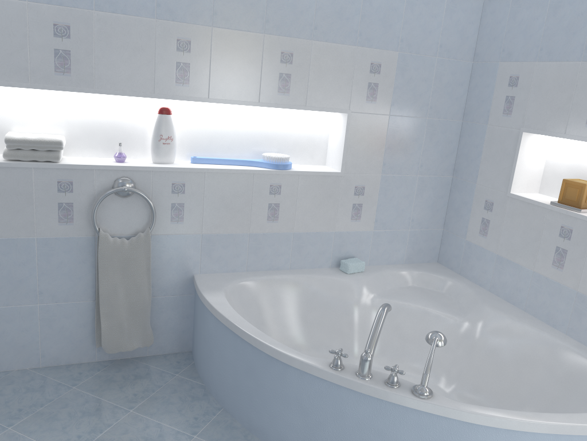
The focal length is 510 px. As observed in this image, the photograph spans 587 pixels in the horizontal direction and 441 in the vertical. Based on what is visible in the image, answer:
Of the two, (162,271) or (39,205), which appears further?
(162,271)

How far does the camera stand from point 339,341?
108 inches

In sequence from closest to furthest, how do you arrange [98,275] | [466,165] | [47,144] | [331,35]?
[47,144], [98,275], [331,35], [466,165]

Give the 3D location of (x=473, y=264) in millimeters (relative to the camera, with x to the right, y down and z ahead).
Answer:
(1035, 253, 2929)

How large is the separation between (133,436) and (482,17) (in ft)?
9.03

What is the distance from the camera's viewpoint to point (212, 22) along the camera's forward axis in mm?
2341

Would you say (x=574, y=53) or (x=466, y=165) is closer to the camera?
(x=574, y=53)

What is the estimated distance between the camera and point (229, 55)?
7.89 ft

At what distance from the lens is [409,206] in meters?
3.03

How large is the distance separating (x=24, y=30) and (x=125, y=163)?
68 cm

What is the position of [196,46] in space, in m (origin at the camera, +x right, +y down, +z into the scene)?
(-0.45, -0.80, 2.34)

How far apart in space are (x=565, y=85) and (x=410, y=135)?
0.82 m

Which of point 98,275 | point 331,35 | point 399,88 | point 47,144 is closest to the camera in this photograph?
point 47,144

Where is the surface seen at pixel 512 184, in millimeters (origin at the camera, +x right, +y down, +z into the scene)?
(1140, -187, 2650)

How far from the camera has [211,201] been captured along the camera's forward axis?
2572 mm

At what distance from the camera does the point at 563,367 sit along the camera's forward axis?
2254 mm

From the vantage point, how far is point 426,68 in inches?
111

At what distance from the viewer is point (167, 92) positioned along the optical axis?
92.5 inches

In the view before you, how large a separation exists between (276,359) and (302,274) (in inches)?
33.2

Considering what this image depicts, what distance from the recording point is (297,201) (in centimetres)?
275

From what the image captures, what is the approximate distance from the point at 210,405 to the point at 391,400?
93cm

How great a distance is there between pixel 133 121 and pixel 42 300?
37.8 inches

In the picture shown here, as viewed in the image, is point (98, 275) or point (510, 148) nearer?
point (98, 275)
